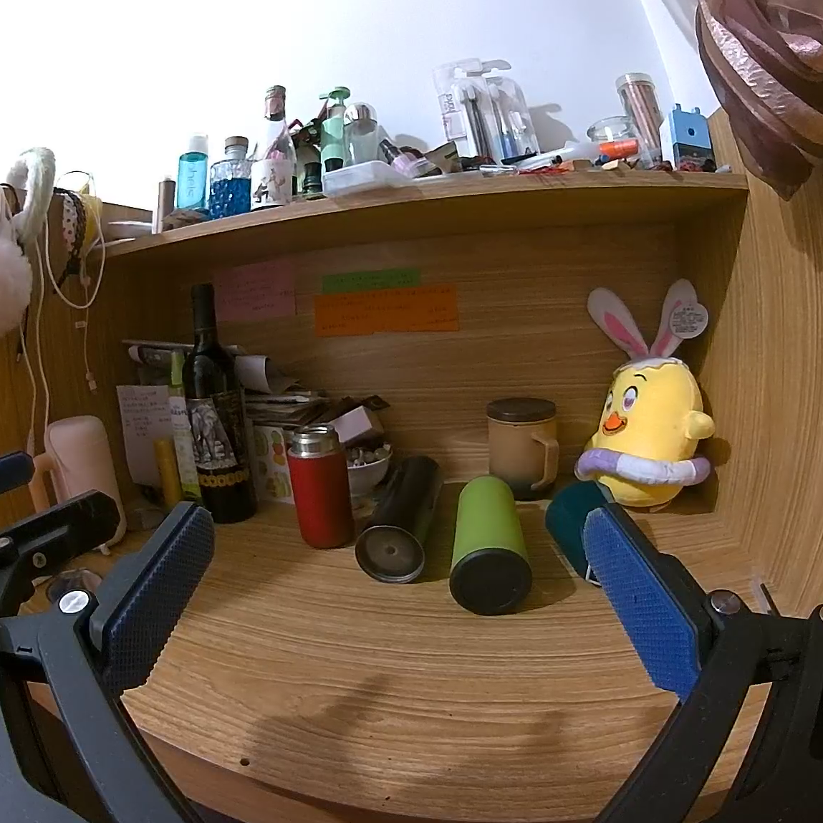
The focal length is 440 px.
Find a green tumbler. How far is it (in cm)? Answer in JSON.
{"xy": [491, 576], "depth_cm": 31.5}
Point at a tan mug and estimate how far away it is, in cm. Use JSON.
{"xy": [522, 423], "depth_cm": 51.0}
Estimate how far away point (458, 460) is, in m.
0.634
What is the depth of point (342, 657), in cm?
28.2
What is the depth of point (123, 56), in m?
0.663
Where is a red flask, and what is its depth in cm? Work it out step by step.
Position in the image: (316, 456)
Opposite edges: (292, 490), (348, 483)
Apparent span = sqrt((348 - 292)**2 + (490 - 483)**2) = 56 px
Actual span ~ 5.8 cm
Depth = focal length * actual span / apparent span = 440 * 5.8 / 56 = 45.6 cm
